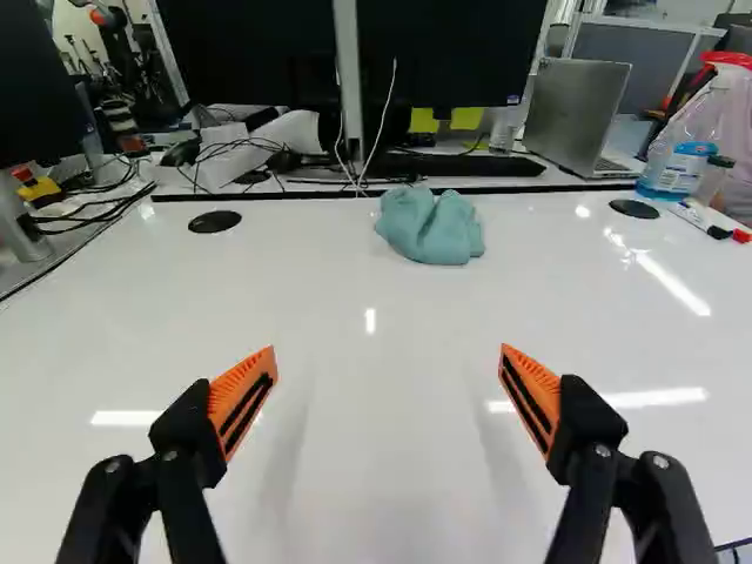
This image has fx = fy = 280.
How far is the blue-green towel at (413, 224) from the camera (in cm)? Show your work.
Real size ≈ 17.7 cm
Opposite edges: (376, 222), (481, 230)
Apparent size = √((481 − 376)² + (230 − 222)²) = 105 px
Distance = focal length × real size ÷ apparent size = 280 × 17.7 ÷ 105 = 47.2 cm
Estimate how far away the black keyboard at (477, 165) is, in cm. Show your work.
Real size ≈ 42.2 cm
Opposite edges: (370, 165), (542, 165)
Apparent size = 542 − 370 = 172 px
Distance = focal length × real size ÷ apparent size = 280 × 42.2 ÷ 172 = 68.7 cm
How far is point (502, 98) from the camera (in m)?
0.64
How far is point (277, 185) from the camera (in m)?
0.64
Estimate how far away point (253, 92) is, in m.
0.53
